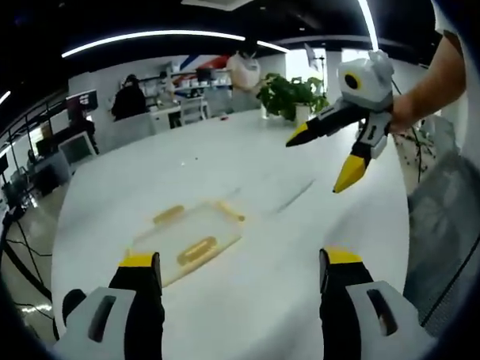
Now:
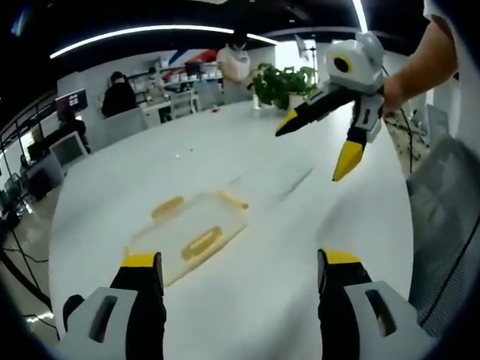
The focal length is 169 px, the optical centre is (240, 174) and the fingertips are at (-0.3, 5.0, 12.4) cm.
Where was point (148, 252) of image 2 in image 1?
[146, 253]
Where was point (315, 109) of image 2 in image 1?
[326, 124]
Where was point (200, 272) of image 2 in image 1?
[196, 276]
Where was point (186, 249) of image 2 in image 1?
[181, 256]
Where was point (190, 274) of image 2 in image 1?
[186, 277]
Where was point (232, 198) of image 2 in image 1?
[229, 209]
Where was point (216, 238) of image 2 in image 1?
[211, 247]
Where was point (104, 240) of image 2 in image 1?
[107, 240]
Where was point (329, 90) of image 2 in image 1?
[341, 107]
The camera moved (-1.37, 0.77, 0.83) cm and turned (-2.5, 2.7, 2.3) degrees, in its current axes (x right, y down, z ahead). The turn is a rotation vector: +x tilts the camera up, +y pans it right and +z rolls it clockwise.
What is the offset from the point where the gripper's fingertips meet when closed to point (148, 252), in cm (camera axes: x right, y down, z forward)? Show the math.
In image 1: (146, 253)
Lens distortion: too large to triangulate
Estimated depth: about 19.4 cm
Right of the camera: about -13.0 cm
Down from the camera: about 11.0 cm
Offset = (right, down, depth) - fingertips = (-13.0, 11.0, 19.4) - (-0.3, 5.0, 12.4) = (-12.7, 6.0, 7.0) cm
If I closed now, would that point be between the fingertips? no
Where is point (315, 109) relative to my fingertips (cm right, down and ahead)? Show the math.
In image 1: (326, 124)
Lens distortion: too large to triangulate
Estimated depth: about 22.1 cm
Right of the camera: about 11.3 cm
Down from the camera: about -9.7 cm
Offset = (right, down, depth) - fingertips = (11.3, -9.7, 22.1) - (-0.3, 5.0, 12.4) = (11.6, -14.7, 9.7) cm
If I closed now, would that point be between the fingertips? no
